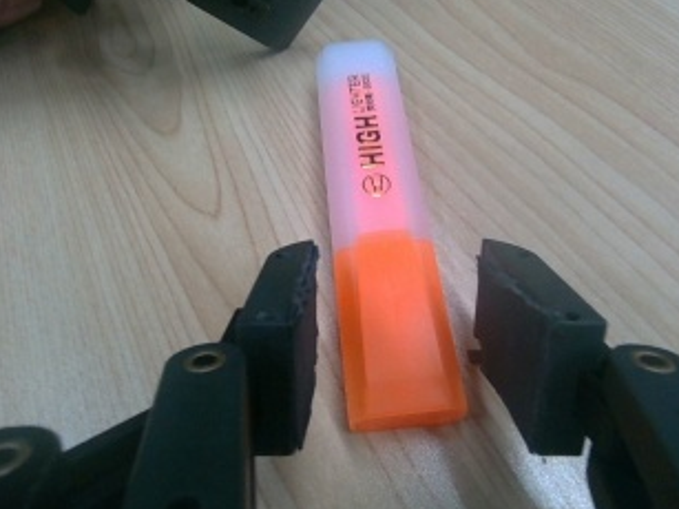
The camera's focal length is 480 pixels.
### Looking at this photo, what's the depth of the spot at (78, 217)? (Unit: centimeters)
14.2 centimeters

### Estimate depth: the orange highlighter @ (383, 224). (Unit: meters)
0.116 meters

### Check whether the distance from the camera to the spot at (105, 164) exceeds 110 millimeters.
yes

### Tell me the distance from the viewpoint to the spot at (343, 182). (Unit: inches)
4.9 inches

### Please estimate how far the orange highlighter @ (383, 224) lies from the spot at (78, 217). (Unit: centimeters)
9.0 centimeters

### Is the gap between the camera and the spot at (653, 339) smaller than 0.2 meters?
yes

